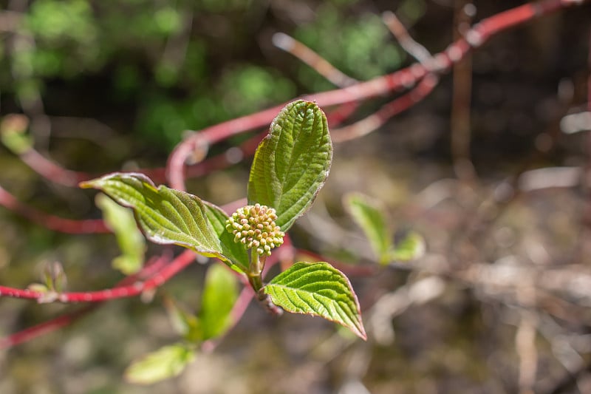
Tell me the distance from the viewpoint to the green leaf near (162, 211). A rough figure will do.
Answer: ~18 cm
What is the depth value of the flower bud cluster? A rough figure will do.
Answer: ~18 cm
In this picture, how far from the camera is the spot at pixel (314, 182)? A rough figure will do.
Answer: ~18 cm
